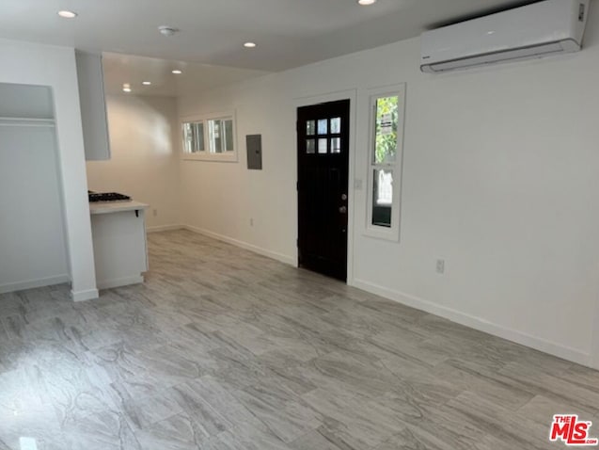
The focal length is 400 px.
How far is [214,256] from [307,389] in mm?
3719

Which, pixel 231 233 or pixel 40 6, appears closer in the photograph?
pixel 40 6

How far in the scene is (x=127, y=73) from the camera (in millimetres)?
5428

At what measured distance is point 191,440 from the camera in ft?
7.08

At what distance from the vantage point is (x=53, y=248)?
4.75 meters

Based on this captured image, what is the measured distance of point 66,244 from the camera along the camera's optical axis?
4776mm

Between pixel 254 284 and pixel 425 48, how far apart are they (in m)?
3.02

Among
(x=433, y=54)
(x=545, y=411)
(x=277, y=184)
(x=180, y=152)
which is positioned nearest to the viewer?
(x=545, y=411)

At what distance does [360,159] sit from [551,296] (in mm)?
2178

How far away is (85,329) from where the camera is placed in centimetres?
354

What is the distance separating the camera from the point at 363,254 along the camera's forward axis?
448 centimetres

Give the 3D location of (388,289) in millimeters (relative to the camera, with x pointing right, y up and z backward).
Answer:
(935, -674, -4226)

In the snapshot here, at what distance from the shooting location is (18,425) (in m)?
2.28

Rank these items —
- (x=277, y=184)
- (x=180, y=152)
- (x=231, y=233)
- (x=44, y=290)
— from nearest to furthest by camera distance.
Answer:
(x=44, y=290) < (x=277, y=184) < (x=231, y=233) < (x=180, y=152)

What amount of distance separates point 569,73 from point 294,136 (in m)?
3.09

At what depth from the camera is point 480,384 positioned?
2.65m

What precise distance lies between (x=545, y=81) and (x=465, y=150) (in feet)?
2.47

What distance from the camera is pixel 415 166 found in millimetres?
3807

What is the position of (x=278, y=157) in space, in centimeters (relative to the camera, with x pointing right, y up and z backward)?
(-28, 92, -551)

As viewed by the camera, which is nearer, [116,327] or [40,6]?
[40,6]

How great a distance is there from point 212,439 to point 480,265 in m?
2.49

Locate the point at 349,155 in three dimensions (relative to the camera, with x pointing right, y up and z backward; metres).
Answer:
(0.55, 0.76, -4.46)

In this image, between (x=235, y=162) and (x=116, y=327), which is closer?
(x=116, y=327)
